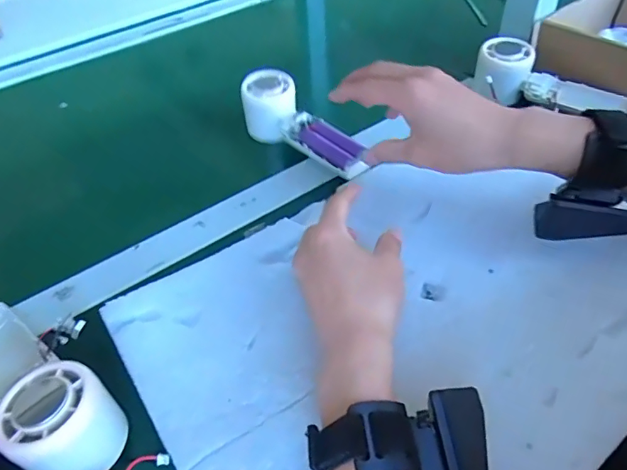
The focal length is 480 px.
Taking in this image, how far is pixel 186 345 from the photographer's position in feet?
1.114

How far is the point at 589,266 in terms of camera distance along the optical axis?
363 millimetres

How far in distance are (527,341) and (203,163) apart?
744 millimetres

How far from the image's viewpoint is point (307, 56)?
0.924m

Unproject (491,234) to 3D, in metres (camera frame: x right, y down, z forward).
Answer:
(0.148, 0.000, 0.398)

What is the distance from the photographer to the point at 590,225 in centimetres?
34.8

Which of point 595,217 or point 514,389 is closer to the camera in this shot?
point 514,389

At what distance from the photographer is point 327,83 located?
0.990 metres

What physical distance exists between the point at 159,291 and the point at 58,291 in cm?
9.5

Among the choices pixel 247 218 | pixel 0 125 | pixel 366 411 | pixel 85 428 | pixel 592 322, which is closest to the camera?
pixel 366 411

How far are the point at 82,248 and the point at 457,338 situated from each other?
0.822m

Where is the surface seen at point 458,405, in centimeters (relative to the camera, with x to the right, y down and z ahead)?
(8.0, 9.4, 26.3)

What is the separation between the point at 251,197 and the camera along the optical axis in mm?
458

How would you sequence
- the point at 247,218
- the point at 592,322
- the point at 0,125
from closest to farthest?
the point at 592,322
the point at 247,218
the point at 0,125

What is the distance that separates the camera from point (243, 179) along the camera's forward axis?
972mm

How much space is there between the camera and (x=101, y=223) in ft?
3.079

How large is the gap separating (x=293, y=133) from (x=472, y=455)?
1.095ft

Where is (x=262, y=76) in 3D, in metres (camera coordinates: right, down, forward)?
(-0.055, -0.169, 0.511)

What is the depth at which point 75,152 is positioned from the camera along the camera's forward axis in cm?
86.8

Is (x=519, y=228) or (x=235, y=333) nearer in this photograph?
(x=235, y=333)

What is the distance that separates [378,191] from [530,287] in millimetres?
151

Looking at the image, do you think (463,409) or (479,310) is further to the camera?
(479,310)

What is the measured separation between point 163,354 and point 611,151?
33.3cm
